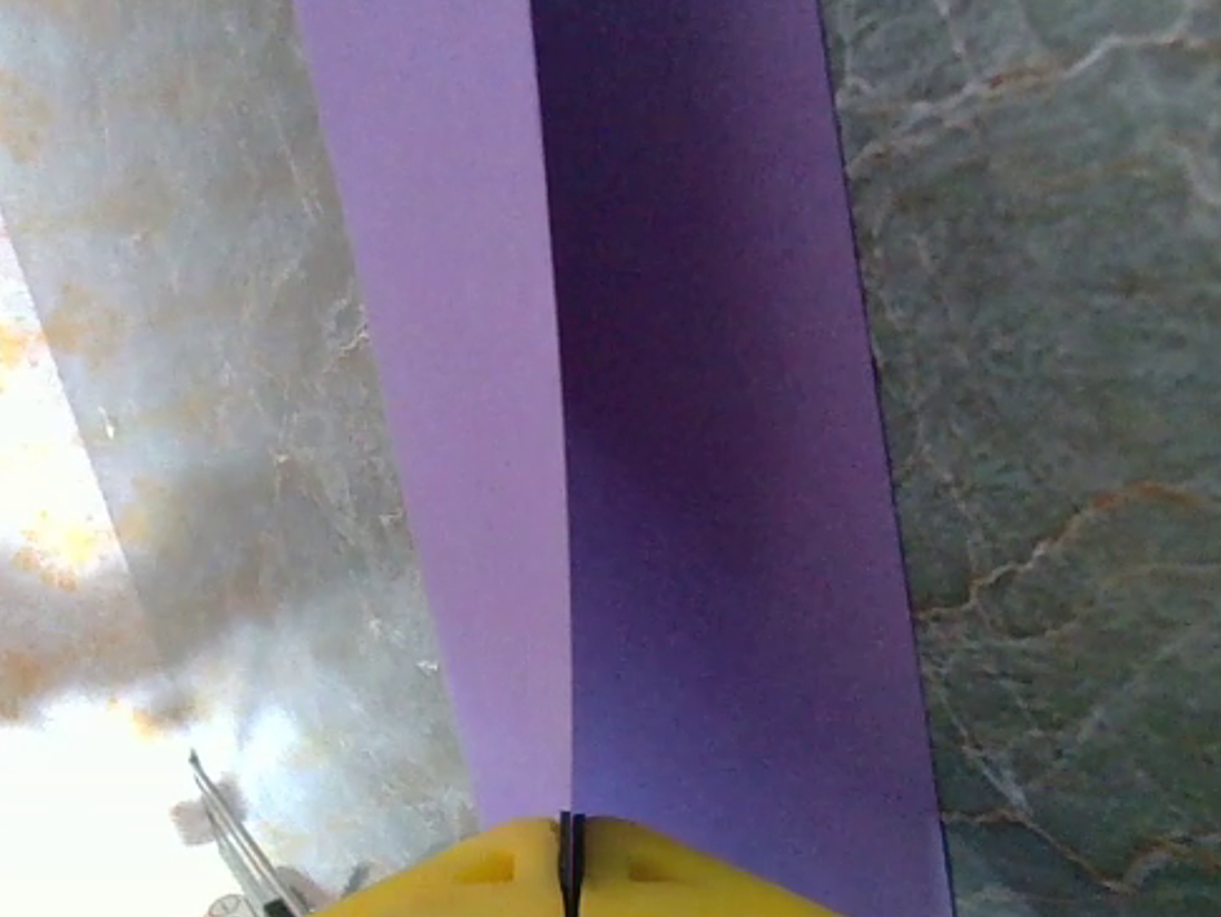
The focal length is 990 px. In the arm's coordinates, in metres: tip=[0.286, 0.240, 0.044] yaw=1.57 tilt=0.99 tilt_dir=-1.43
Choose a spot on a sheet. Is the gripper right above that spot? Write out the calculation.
Sheet: pixel (697, 410)
Going straight down, the gripper lands at: (749, 777)
Offset right in the image ≈ -0.015 m
Offset up in the image ≈ 0.036 m
Image right, in the arm's axes = (cos(yaw), sin(yaw)) = (cos(1.57), sin(1.57)) = (0.001, 1.000)
Image up, in the arm's axes = (-sin(yaw), cos(yaw)) = (-1.000, 0.001)
Move = offset right * image right + offset up * image up = -0.015 * (0.001, 1.000) + 0.036 * (-1.000, 0.001) = (-0.036, -0.015) m
New position = tip + move = (0.286, 0.240) + (-0.036, -0.015) = (0.250, 0.225) m
Distance to move = sqrt((-0.036)^2 + (-0.015)^2) = 0.039 m
Lined up (within 0.02 m)? 0.039 >= 0.02, so no
